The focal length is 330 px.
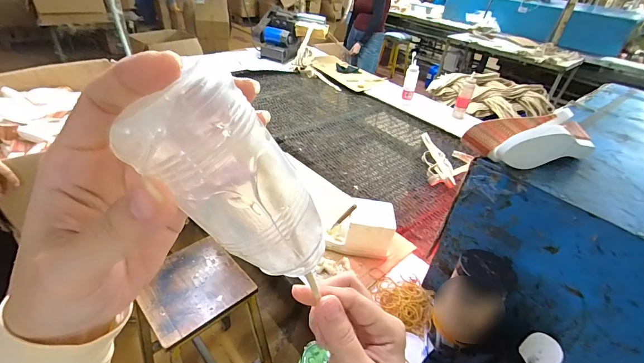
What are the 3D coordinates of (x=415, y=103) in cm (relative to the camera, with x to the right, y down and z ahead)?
(47.5, -39.6, 165.4)

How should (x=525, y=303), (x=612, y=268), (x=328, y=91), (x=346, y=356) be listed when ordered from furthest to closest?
(x=328, y=91), (x=525, y=303), (x=612, y=268), (x=346, y=356)

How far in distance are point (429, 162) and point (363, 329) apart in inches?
44.05

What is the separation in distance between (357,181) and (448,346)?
60.8 cm

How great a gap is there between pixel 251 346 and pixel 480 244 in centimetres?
117.6

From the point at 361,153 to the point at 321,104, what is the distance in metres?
0.485

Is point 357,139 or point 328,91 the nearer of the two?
point 357,139

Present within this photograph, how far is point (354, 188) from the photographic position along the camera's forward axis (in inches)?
43.17

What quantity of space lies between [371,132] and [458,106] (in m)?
0.479

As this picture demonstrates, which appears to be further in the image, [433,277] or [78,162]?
[433,277]

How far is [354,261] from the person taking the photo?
2.636 ft

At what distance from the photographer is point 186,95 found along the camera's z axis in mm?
112

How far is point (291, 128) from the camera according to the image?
138.3 cm

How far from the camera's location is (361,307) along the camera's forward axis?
0.231 meters

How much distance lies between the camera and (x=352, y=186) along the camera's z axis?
3.623 ft

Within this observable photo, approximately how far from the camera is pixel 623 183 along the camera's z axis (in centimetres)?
53.9

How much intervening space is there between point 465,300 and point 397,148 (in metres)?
0.878

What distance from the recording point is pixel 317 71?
1.954 metres

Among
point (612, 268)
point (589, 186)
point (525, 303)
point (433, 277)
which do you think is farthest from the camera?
point (433, 277)

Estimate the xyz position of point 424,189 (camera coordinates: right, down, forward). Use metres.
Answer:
(0.355, 0.026, 1.128)

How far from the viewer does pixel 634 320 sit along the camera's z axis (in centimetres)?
45.6

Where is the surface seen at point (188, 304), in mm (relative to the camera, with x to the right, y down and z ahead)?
(-361, 333, 880)

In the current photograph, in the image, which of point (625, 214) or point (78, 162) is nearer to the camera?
point (78, 162)
